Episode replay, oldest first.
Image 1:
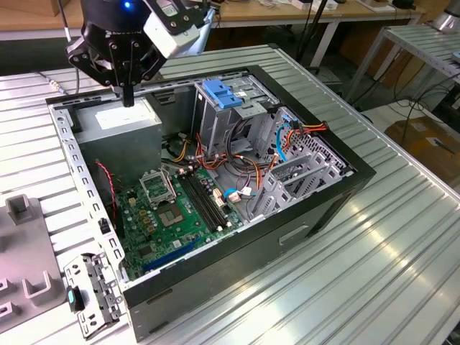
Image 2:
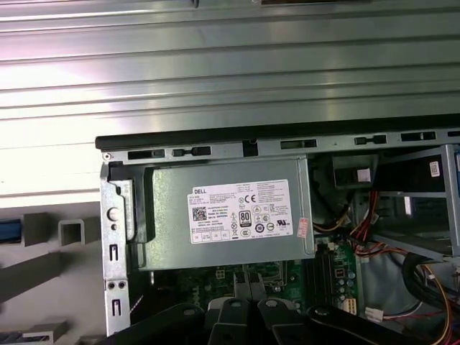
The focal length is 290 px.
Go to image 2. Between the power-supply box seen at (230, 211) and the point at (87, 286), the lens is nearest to the power-supply box seen at (230, 211).
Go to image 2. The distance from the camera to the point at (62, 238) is 0.324 metres.
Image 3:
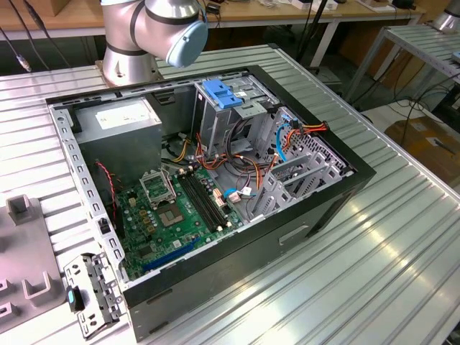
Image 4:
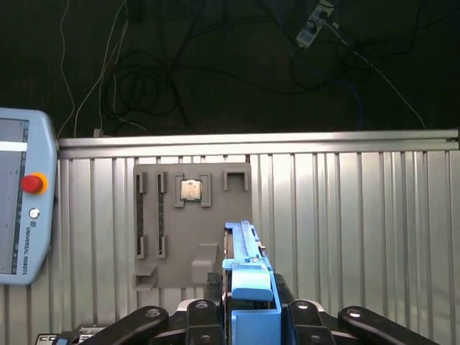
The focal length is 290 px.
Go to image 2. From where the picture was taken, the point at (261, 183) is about 0.216 metres away.
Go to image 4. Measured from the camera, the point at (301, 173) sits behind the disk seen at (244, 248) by 0.327 metres.
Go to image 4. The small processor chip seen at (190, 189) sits 0.483 metres from the camera.
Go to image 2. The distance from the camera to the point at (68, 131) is 0.376 metres.
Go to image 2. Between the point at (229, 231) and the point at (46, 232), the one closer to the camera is the point at (229, 231).
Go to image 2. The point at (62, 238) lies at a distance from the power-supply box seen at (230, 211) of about 0.226 metres.
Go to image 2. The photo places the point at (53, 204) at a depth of 0.366 metres.
